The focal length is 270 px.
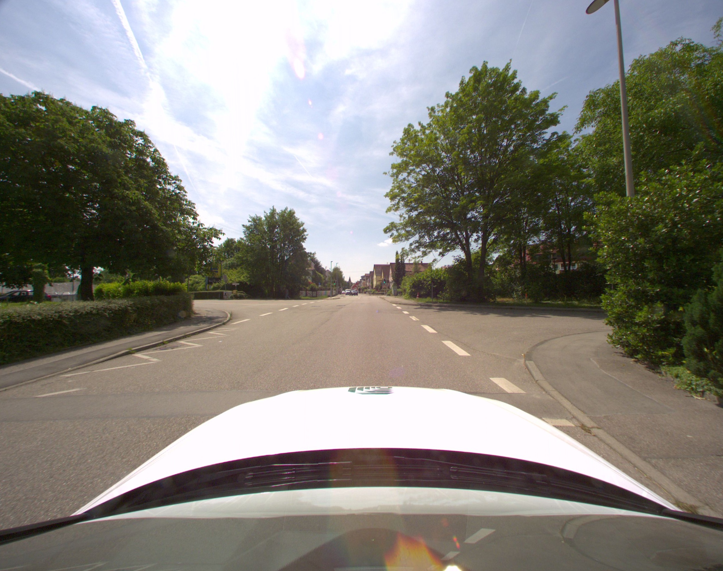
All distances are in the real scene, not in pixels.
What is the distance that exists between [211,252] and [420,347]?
41.4ft

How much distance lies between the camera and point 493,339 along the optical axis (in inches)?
301

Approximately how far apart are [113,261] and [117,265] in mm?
229

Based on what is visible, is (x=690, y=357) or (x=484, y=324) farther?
(x=484, y=324)

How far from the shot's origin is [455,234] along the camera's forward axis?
886 inches

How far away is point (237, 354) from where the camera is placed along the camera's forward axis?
6.23 metres

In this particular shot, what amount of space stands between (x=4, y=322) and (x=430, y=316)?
1350cm

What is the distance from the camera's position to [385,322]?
11.5m

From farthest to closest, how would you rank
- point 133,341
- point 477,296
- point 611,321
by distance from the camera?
point 477,296, point 133,341, point 611,321

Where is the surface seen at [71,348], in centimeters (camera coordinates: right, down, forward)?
(-741, 161, 679)

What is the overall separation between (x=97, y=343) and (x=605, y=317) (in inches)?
477

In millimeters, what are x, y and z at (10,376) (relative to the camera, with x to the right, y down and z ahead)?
(-6557, 1676, 4980)

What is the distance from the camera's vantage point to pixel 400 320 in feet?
39.4

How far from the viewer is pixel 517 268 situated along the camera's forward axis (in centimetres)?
2718

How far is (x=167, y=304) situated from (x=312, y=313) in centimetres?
686

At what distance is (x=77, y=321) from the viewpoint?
23.0ft

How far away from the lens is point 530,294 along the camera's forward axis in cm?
2091

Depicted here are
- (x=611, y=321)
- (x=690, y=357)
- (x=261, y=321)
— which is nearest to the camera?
(x=690, y=357)

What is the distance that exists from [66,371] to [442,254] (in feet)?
77.5

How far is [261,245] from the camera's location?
40.7m

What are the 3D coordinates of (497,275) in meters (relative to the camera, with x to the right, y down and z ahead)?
(11.77, -0.73, 24.34)

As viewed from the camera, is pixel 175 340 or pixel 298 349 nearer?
pixel 298 349

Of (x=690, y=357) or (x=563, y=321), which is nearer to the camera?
(x=690, y=357)
